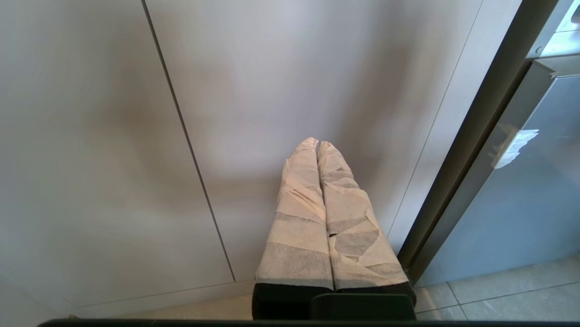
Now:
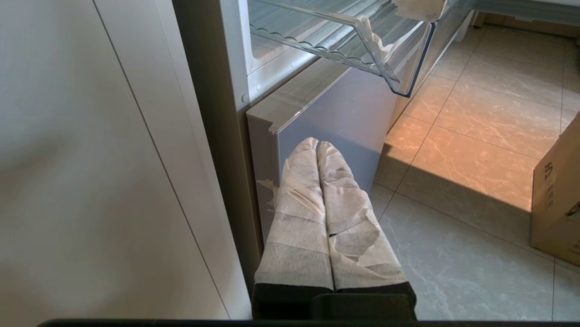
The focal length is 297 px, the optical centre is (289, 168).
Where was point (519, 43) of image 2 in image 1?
out of view
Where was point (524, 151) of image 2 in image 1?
out of view
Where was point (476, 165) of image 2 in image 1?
out of view
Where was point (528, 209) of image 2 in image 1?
out of view
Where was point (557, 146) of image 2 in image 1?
out of view
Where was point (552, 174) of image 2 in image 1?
out of view
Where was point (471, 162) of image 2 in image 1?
out of view
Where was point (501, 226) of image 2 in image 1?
out of view
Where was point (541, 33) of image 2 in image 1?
out of view
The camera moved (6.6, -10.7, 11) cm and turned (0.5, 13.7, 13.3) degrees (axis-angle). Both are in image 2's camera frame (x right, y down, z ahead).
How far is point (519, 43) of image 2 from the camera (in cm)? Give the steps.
Match in image 1: out of view, so can't triangulate
Depth ≈ 227.5 cm
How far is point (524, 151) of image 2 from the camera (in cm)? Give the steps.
Match in image 1: out of view, so can't triangulate
Depth ≈ 145.3 cm
